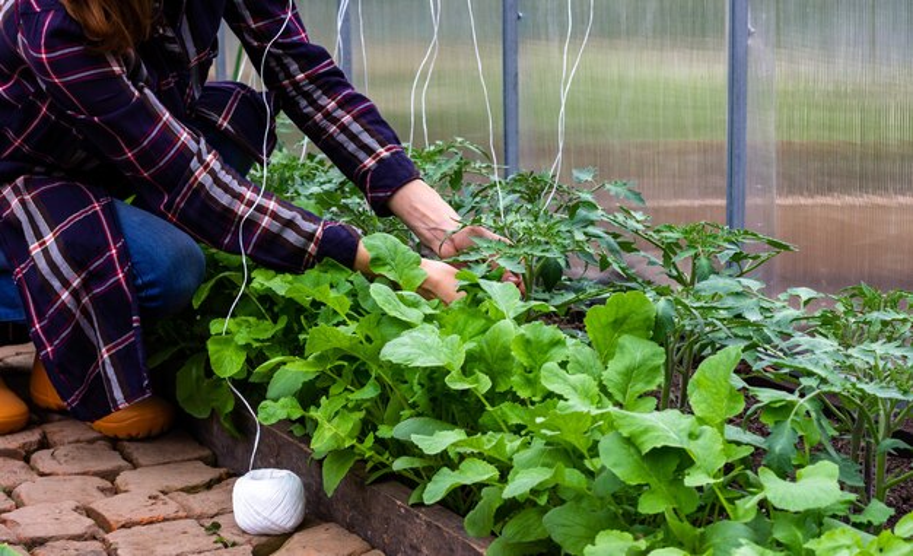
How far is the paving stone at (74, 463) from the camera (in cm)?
304.1
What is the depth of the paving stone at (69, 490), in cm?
285.9
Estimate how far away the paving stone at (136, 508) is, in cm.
271.3
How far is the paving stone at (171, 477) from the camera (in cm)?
292.8
